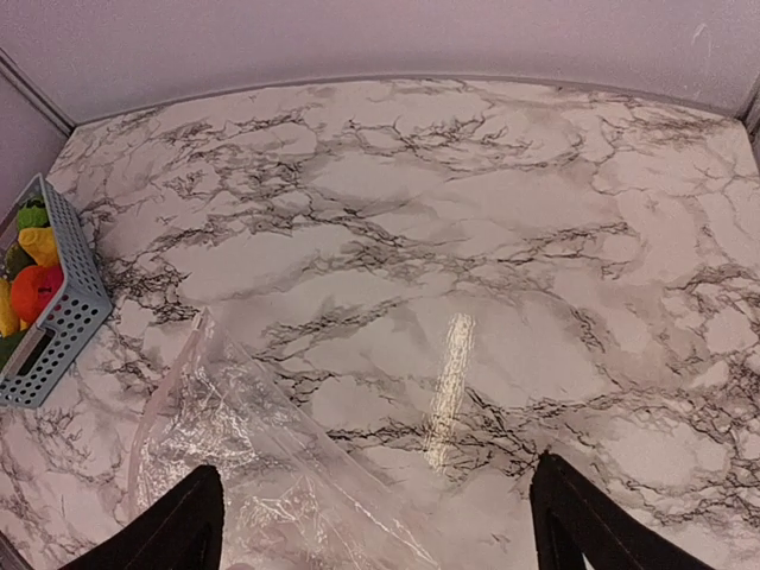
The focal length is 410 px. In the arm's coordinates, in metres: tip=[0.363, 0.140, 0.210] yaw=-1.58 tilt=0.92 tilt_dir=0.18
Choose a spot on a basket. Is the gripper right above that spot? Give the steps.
Basket: at (80, 305)
Going straight down, the gripper lands at: (441, 469)
Gap right in the picture ≈ -0.358 m
Gap up in the picture ≈ 0.142 m
Picture right, in the arm's axes = (cos(yaw), sin(yaw)) = (cos(-1.58), sin(-1.58)) = (-0.009, -1.000)
Picture up, in the arm's axes = (-sin(yaw), cos(yaw)) = (1.000, -0.009)
Move = gap right × picture right + gap up × picture up = -0.358 × (-0.009, -1.000) + 0.142 × (1.000, -0.009) = (0.145, 0.357) m
Goal = tip + move = (0.363, 0.140) + (0.145, 0.357) = (0.508, 0.497) m
Distance to move = √(0.145² + 0.357²) = 0.385 m
Lined up (within 0.02 m)? 0.385 ≥ 0.02, so no
